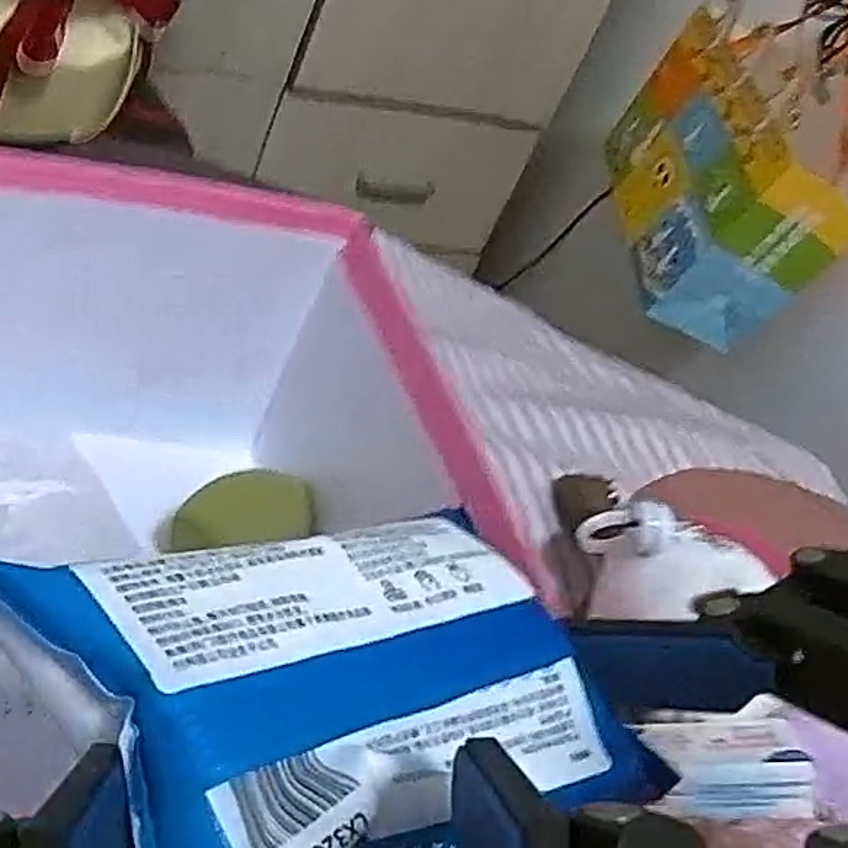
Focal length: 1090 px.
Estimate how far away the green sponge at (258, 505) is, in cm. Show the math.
Real size ≈ 4.7 cm
Edge pixels: (173, 515), (313, 499)
Size in the image = √((313 − 173)² + (515 − 499)²) = 141 px
Distance from the camera = focal length × real size ÷ size in the image = 1090 × 4.7 ÷ 141 = 36.3 cm
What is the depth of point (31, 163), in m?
0.30
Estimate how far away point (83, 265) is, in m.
0.33
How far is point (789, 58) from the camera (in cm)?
81.4
